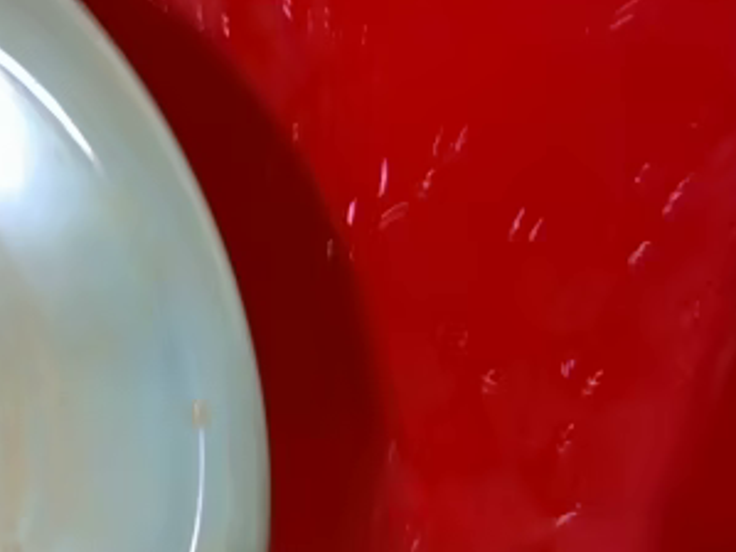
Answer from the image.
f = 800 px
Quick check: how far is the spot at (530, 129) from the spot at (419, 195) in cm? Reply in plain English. Looks like 1.7 centimetres.
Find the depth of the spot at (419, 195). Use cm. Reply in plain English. It's 11.7 centimetres away.
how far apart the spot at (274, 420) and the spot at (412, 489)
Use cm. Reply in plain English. Looks like 2.3 centimetres.
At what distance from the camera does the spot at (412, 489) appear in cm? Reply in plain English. Its depth is about 12.1 centimetres.
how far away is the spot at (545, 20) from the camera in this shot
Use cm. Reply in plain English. The depth is 11.5 centimetres.
